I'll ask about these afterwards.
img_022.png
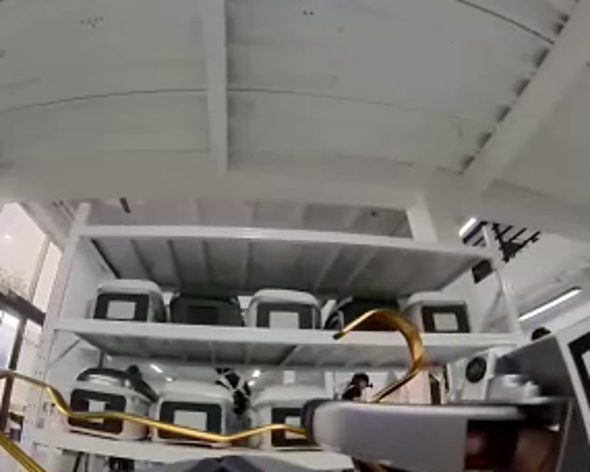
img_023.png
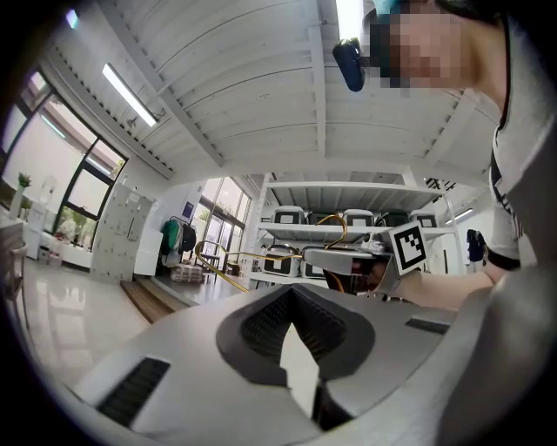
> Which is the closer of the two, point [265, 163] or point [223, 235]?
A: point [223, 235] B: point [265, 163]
B
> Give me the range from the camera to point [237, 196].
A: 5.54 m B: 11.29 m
A
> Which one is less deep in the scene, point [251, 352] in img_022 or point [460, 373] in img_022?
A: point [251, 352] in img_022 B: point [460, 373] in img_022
A
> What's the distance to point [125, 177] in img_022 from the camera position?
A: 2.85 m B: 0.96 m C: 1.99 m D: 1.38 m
C
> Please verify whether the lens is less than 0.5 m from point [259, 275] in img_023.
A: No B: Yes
A
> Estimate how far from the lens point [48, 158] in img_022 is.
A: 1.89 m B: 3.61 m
A
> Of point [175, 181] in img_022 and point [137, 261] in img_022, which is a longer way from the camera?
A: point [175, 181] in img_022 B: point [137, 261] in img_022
A
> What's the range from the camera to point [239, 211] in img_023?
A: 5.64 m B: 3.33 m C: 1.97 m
A
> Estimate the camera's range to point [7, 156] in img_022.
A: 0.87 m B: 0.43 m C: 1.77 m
C
